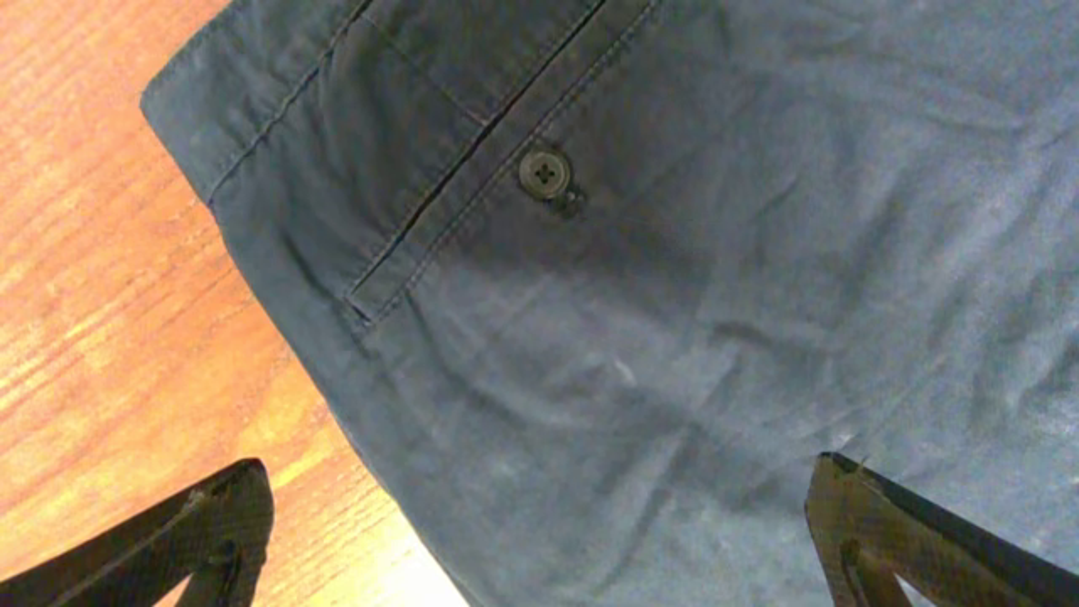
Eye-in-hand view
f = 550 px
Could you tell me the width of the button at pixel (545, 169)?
0.6 inches
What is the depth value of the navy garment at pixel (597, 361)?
6.6 inches
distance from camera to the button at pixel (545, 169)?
6.5 inches
